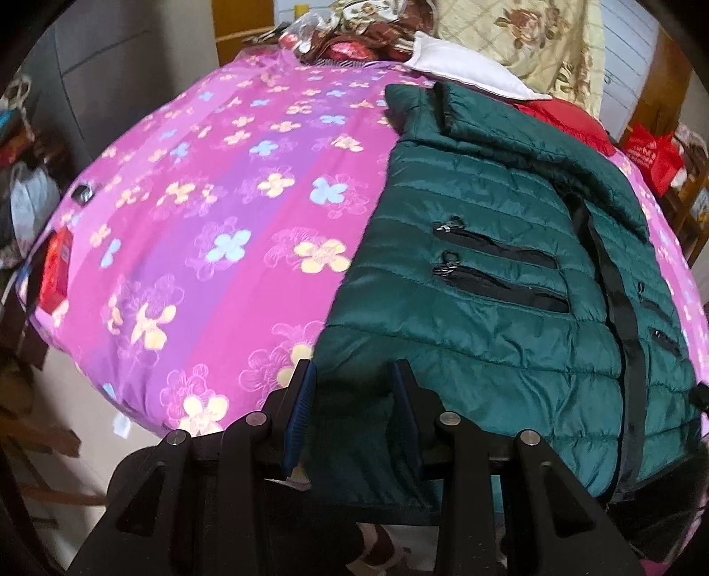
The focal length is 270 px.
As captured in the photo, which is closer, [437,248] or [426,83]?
[437,248]

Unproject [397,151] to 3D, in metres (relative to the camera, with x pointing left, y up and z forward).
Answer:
(-0.044, 0.153, 0.253)

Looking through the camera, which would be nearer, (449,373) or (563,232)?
(449,373)

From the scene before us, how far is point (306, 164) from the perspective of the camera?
0.277 metres

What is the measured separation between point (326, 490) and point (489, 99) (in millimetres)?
454

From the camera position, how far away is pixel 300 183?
258 millimetres

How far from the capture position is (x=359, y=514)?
99 millimetres

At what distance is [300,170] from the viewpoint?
0.885 feet

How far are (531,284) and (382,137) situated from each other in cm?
27.2

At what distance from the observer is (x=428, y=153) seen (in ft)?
0.813

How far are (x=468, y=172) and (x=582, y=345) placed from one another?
0.632 ft

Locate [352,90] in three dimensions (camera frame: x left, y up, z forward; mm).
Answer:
(6, 422, 438)

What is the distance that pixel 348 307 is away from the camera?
0.480 feet

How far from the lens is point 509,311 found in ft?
0.509

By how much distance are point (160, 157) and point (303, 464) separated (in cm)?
45.6

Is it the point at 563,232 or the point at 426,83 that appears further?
the point at 426,83

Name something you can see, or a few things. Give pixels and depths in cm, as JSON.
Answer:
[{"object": "pink bedspread", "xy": [213, 222], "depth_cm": 22.9}]

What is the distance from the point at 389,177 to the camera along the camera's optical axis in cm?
23.2
